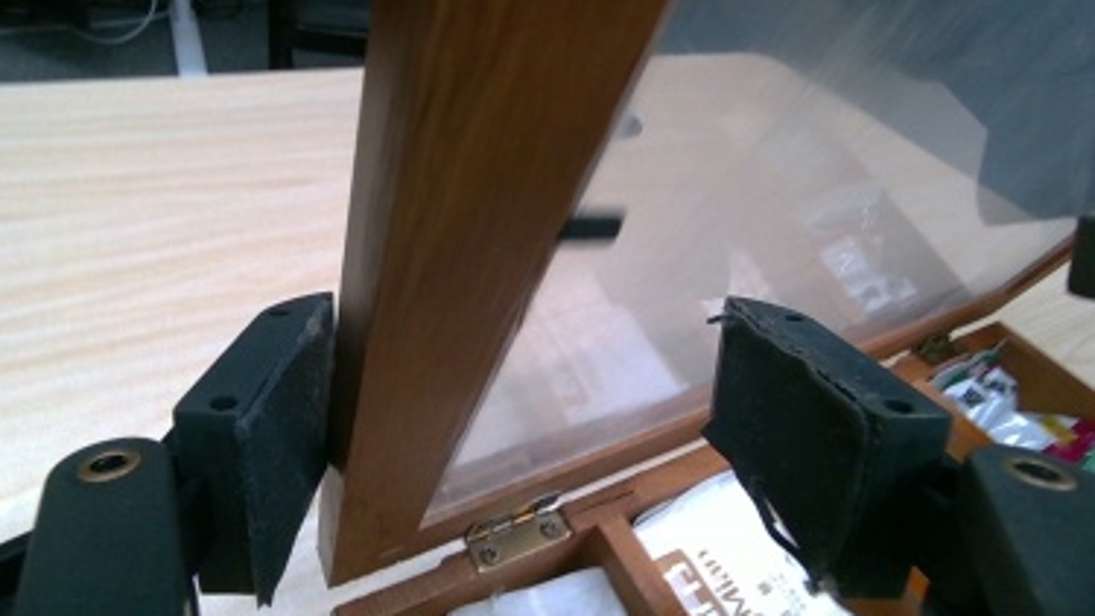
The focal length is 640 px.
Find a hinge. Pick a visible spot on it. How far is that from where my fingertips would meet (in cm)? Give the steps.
Where the fingertips would meet: pixel (529, 351), depth ~ 11.4 cm
Hinge: pixel (503, 538), depth ~ 14.3 cm
Forward = object depth - fingertip depth = 14.3 - 11.4 = 2.9 cm
Right of the fingertips ~ -0.3 cm
Down from the fingertips ~ 4.4 cm
Distance = sqrt(forward**2 + right**2 + down**2) = sqrt(2.9**2 + (-0.3)**2 + 4.4**2) = 5.3 cm
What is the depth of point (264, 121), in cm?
34.2
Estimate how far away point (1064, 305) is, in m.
0.356
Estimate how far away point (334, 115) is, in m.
0.358
